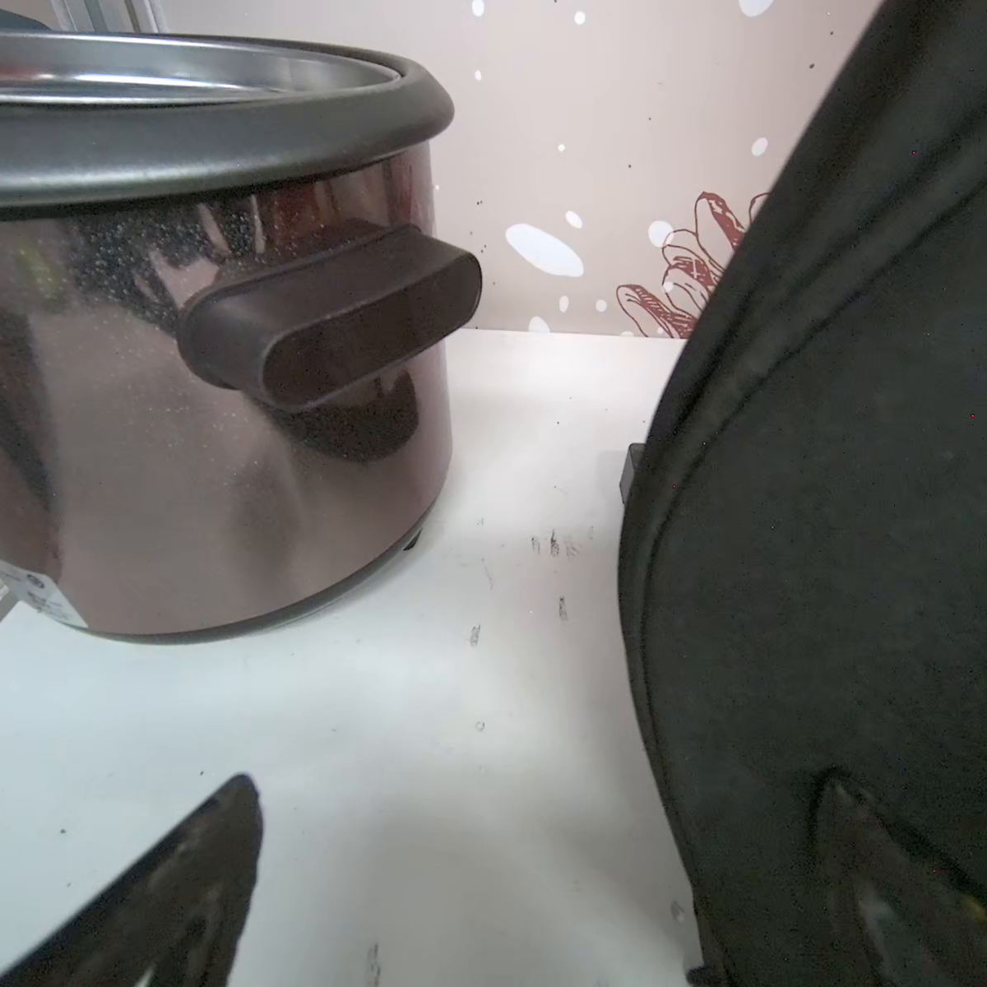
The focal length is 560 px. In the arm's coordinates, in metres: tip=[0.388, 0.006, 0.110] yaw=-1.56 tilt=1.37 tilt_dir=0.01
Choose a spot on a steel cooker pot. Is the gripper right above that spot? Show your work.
Steel cooker pot: at (99, 255)
Going straight down, the gripper lands at: (525, 967)
Offset right in the image ≈ -0.096 m
Offset up in the image ≈ 0.079 m
Image right, in the arm's axes = (cos(yaw), sin(yaw)) = (cos(-1.56), sin(-1.56)) = (0.011, -1.000)
Image up, in the arm's axes = (-sin(yaw), cos(yaw)) = (1.000, 0.011)
Move = offset right · image right + offset up · image up = -0.096 · (0.011, -1.000) + 0.079 · (1.000, 0.011) = (0.078, 0.097) m
Goal = tip + move = (0.388, 0.006) + (0.078, 0.097) = (0.466, 0.103) m
Length of the move = √(0.078² + 0.097²) = 0.124 m
Lined up (within 0.02 m)? 0.124 ≥ 0.02, so no
